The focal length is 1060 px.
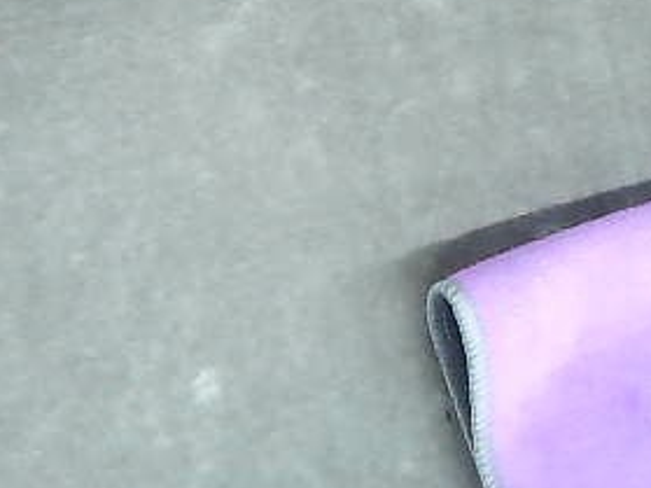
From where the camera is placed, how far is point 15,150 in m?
0.312

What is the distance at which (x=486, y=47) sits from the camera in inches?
14.12

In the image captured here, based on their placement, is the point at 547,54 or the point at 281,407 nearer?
the point at 281,407

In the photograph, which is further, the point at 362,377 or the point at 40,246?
the point at 362,377

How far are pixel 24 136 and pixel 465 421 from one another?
16.2 centimetres

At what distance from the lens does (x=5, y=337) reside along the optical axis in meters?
0.310

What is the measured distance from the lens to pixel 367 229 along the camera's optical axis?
34.4 centimetres

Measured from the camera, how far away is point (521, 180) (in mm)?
361

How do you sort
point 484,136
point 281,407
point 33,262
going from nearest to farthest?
point 33,262 < point 281,407 < point 484,136

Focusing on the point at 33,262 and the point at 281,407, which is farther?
the point at 281,407

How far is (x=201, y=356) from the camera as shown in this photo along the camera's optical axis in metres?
0.328

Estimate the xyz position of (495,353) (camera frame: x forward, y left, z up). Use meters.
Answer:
(0.330, -0.052, -0.033)

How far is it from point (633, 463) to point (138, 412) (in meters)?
0.159

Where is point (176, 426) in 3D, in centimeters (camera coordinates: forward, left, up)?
(32.5, 4.5, -5.4)

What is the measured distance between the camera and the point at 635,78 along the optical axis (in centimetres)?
37.6

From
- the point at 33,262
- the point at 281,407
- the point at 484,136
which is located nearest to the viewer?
the point at 33,262

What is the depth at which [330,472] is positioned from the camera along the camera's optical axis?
339 mm

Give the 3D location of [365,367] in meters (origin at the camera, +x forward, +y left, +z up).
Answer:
(0.343, -0.013, -0.039)

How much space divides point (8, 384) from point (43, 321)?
2.0 cm

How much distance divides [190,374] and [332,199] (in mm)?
71

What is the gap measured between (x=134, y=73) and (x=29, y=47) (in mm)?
32

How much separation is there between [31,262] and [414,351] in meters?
0.124

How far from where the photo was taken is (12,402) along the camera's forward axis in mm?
311
